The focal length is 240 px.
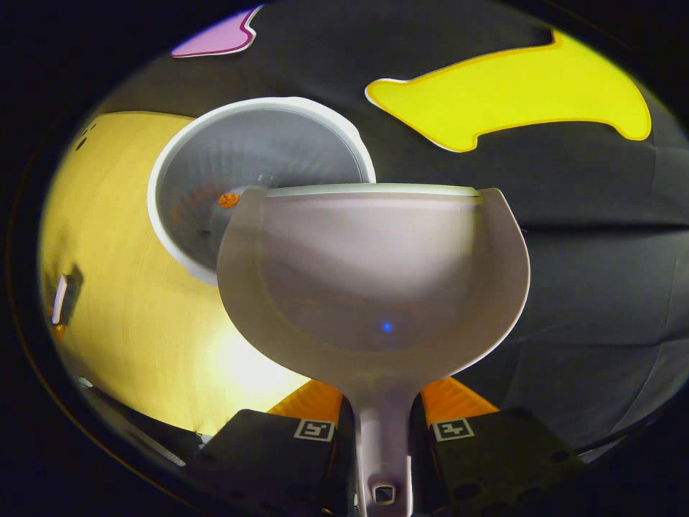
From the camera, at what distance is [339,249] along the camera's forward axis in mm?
170

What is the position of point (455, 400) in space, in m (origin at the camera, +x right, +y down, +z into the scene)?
(0.048, 0.074, 0.077)

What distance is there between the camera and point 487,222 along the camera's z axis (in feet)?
0.510

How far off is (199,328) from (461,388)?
451 mm

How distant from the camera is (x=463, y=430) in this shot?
5.1 centimetres

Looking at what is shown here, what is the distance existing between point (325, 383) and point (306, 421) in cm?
3.9

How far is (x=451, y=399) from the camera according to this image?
7.8 cm

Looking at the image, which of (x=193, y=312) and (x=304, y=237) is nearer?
(x=304, y=237)

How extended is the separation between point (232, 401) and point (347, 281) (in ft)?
1.570

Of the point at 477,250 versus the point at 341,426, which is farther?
the point at 477,250

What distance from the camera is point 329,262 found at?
17.1 centimetres

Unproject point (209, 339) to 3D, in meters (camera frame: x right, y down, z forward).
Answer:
(-0.277, 0.176, 0.373)

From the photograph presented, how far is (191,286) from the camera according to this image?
35.0 cm

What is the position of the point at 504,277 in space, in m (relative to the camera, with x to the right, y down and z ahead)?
(0.113, 0.015, 0.134)

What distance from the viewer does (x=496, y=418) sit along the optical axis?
0.051m

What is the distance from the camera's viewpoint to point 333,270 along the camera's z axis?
0.171 m

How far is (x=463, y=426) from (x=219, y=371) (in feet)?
1.632

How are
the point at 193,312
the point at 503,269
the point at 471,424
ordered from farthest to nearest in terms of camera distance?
the point at 193,312 > the point at 503,269 > the point at 471,424

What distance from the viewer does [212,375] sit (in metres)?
0.380

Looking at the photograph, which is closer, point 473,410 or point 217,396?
point 473,410

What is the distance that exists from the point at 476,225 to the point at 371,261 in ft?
0.298

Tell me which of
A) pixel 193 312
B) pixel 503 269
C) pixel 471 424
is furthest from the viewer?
pixel 193 312

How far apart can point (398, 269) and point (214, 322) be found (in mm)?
372
